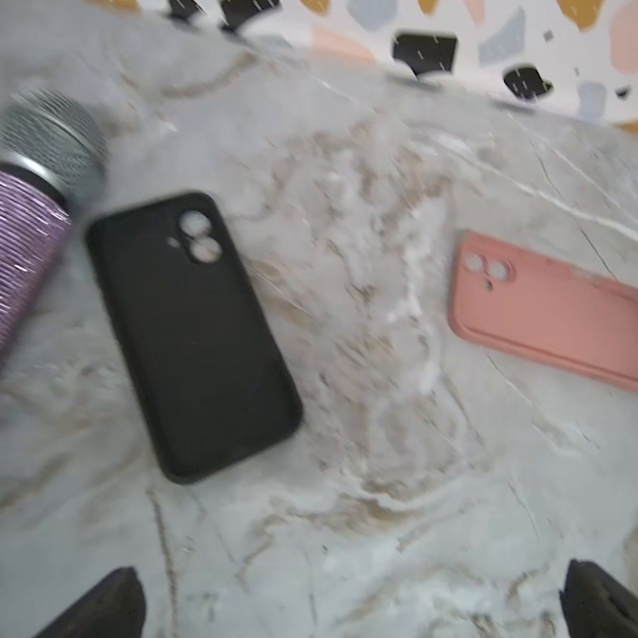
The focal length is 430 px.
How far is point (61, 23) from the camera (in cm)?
29.5
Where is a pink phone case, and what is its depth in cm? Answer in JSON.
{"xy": [539, 309], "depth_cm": 29.0}
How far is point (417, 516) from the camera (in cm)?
22.5
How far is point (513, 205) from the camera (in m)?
0.323
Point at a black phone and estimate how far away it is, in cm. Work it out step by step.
Location: (213, 381)
Edge pixels: (152, 202), (239, 460)
Size in the image = sqrt((239 - 152)^2 + (460 - 202)^2) = 272 px
Actual size: about 15.0 cm
Distance = focal length * actual size / size in the image = 430 * 15.0 / 272 = 23.7 cm
